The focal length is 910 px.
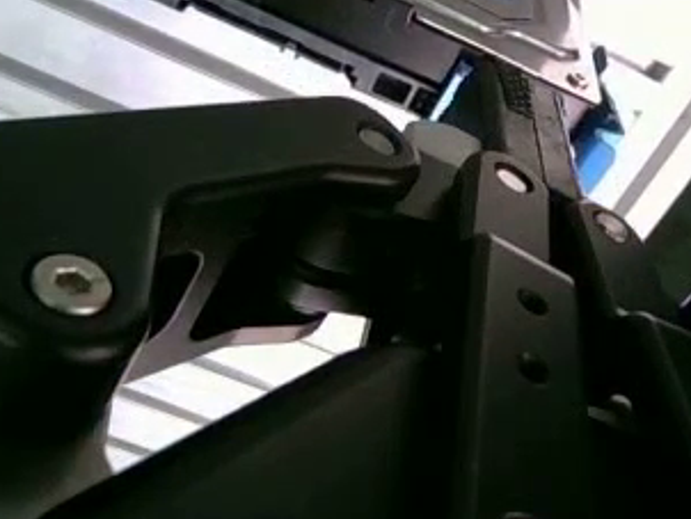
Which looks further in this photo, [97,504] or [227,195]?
[227,195]

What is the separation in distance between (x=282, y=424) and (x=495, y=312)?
0.084ft

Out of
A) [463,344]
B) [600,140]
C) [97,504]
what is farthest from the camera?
[600,140]

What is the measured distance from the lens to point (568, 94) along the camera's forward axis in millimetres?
191

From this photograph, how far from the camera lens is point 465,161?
0.130m

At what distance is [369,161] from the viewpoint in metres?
0.117

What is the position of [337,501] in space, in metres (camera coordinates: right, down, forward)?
(0.000, 0.019, 0.074)

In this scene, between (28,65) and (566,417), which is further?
(28,65)

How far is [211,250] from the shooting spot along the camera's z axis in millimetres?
103

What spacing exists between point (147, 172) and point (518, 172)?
2.32 inches

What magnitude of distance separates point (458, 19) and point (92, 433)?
134 mm

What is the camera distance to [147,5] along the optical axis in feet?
1.171

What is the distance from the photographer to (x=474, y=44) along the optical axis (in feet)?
0.613

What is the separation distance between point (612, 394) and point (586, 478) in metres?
0.028

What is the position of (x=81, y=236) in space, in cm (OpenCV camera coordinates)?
(-2.4, -0.2, 8.4)

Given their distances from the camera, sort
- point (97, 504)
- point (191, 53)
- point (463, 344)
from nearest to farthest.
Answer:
point (97, 504) → point (463, 344) → point (191, 53)

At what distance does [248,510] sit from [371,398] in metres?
0.019

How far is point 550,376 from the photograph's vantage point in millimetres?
87

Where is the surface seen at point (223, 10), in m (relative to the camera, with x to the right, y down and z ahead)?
(-0.026, -0.053, 0.191)

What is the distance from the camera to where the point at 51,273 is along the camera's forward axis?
8.0 centimetres

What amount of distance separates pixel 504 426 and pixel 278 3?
5.18 inches

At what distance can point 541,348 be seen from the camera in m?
0.090

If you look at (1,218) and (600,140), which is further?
(600,140)
